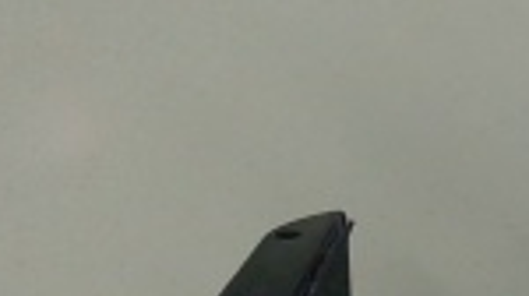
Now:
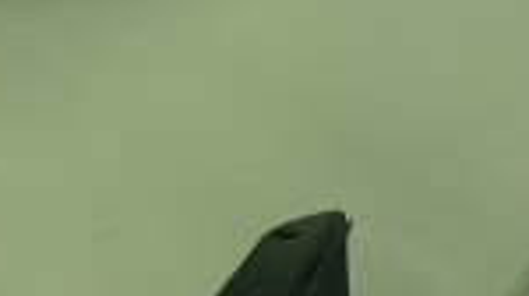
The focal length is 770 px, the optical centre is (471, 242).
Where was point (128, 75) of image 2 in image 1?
[259, 135]
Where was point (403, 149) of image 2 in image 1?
out of view
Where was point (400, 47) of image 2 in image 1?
out of view
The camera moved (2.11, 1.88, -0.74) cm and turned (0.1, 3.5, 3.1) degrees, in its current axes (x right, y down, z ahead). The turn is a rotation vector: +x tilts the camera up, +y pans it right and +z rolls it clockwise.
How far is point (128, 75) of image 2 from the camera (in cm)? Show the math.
In image 1: (259, 135)
Lens distortion: small
With the camera's turn undone = (259, 135) rotated by (-0.1, -3.5, -3.1) degrees = (202, 147)
Disparity in x = 202 - 128 = 74 px
Pixels from centre = 202 - 471 = -269 px
Depth = (focal length × move right - pixels from centre × move ahead) / disparity = (770 × 2.11 - (-269) × (-0.74)) / 74 = (1624.7 - 199.06) / 74 = 1425.64 / 74 = 19.3 cm
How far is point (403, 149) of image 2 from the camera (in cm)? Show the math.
In image 1: out of view, so can't triangulate
Estimated depth ≈ 18.4 cm
